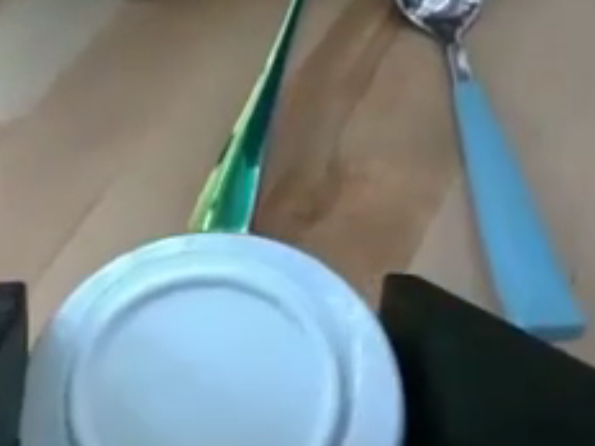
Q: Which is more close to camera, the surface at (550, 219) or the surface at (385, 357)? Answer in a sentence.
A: Depth-wise, of the surface at (550, 219) and the surface at (385, 357), the nearer is the surface at (385, 357).
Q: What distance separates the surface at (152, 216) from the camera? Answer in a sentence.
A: From the lens, the surface at (152, 216) is about 24.0 cm away.
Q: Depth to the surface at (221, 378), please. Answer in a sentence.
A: The camera is separated from the surface at (221, 378) by 9.7 cm.
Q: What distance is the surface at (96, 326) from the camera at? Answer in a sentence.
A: Looking through the camera, the surface at (96, 326) is about 9.9 cm away.
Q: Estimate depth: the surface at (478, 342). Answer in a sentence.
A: Along the camera's viewing axis, the surface at (478, 342) is 9.1 cm out.
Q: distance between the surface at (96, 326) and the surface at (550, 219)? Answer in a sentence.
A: In the real scene, the surface at (96, 326) and the surface at (550, 219) are separated by 16.3 cm, point to point.
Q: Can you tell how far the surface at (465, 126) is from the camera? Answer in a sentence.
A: The scene depth at the surface at (465, 126) is 24.7 cm.
